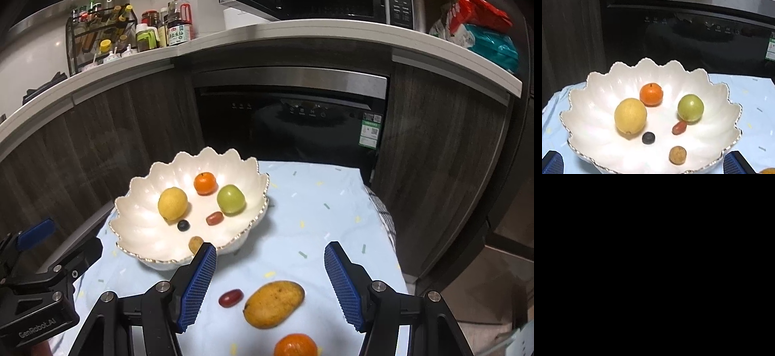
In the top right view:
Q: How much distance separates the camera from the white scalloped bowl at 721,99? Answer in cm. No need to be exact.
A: 34 centimeters, roughly.
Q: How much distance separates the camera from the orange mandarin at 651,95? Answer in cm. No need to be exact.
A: 38 centimeters, roughly.
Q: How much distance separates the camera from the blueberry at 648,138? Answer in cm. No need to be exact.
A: 32 centimeters, roughly.
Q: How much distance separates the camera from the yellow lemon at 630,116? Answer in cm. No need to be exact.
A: 31 centimeters, roughly.
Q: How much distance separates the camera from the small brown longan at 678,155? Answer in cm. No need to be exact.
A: 28 centimeters, roughly.
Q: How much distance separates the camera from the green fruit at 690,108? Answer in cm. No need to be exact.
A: 33 centimeters, roughly.
